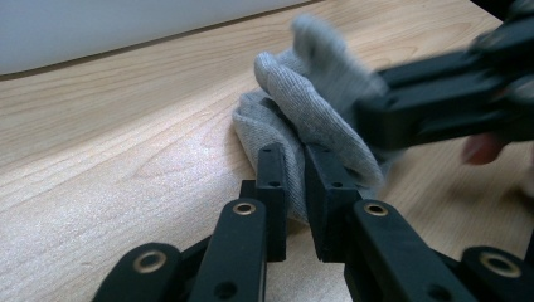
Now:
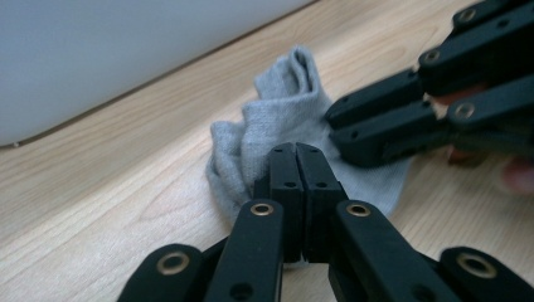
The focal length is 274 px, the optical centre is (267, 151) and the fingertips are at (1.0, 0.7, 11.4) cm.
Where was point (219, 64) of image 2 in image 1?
[222, 40]
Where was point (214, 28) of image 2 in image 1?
[223, 2]
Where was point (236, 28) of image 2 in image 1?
[242, 8]
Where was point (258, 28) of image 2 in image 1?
[261, 13]
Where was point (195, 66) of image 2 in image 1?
[197, 36]
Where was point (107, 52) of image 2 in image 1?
out of view
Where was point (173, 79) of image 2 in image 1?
[174, 45]
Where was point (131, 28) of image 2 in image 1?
out of view
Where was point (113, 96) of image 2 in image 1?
[110, 48]
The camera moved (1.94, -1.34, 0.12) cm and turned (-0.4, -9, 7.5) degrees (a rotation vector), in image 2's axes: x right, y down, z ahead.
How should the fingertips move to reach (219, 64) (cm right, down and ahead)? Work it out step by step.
Match in image 1: (222, 40)
Lens distortion: small
Without the rotation = (222, 40) rotated by (0.4, 9, -7.5) degrees = (251, 44)
Parallax in x = 251 - 219 = 32 px
Pixels from centre = 251 - 267 = -16 px
Depth = (focal length * move right - pixels from centre * move ahead) / parallax = (274 * 1.94 - (-16) * 0.12) / 32 = (531.56 - (-1.92)) / 32 = 533.48 / 32 = 16.7 cm
Right of the camera = (x - centre x) * depth / focal length = (219 - 267) * 16.7 / 274 = -2.9 cm
Down from the camera = (y - centre y) * depth / focal length = (64 - 151) * 16.7 / 274 = -5.3 cm
Offset = (right, down, depth) - fingertips = (-2.9, -5.3, 16.7) - (1.0, 0.7, 11.4) = (-3.9, -6.0, 5.3) cm
Is that point where the fingertips would close? no
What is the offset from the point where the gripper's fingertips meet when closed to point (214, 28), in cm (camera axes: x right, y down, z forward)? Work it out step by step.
Match in image 1: (223, 2)
Lens distortion: small
Without the rotation = (223, 2) rotated by (0.4, 9, -7.5) degrees = (247, 6)
Parallax in x = 247 - 214 = 33 px
Pixels from centre = 247 - 267 = -20 px
Depth = (focal length * move right - pixels from centre * move ahead) / parallax = (274 * 1.94 - (-20) * 0.12) / 33 = (531.56 - (-2.4)) / 33 = 533.96 / 33 = 16.2 cm
Right of the camera = (x - centre x) * depth / focal length = (214 - 267) * 16.2 / 274 = -3.1 cm
Down from the camera = (y - centre y) * depth / focal length = (28 - 151) * 16.2 / 274 = -7.3 cm
Offset = (right, down, depth) - fingertips = (-3.1, -7.3, 16.2) - (1.0, 0.7, 11.4) = (-4.1, -8.0, 4.8) cm
Is that point where the fingertips would close? no
